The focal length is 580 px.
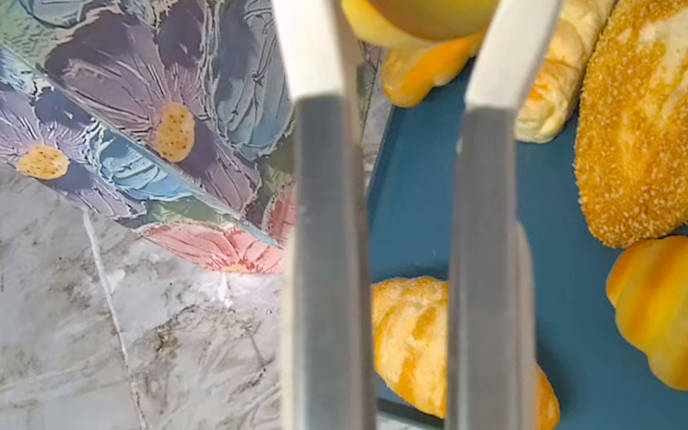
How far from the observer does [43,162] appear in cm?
33.0

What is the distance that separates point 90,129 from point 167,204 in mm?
69

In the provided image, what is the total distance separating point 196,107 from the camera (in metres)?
0.293

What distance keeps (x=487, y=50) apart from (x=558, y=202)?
291 mm

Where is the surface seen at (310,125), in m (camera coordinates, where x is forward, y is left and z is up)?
(0.068, 0.003, 0.009)

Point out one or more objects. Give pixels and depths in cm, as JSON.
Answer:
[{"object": "seeded loaf", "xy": [678, 94], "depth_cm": 26.9}]

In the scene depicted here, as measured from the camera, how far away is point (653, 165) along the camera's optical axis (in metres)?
0.277

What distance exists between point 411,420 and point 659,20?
0.247 m

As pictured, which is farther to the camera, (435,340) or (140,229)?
(140,229)

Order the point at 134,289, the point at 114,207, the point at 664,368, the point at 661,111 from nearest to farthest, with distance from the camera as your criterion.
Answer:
the point at 664,368 < the point at 661,111 < the point at 114,207 < the point at 134,289

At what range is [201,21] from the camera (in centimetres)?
29.0

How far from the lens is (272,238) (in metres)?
0.351

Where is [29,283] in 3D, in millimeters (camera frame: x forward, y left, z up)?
(538, 267, -58)

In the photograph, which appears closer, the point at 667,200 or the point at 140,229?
the point at 667,200

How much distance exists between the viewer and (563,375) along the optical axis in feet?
0.982

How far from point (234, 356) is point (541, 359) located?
212 mm

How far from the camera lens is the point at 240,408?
392 mm

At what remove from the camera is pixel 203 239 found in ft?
1.350
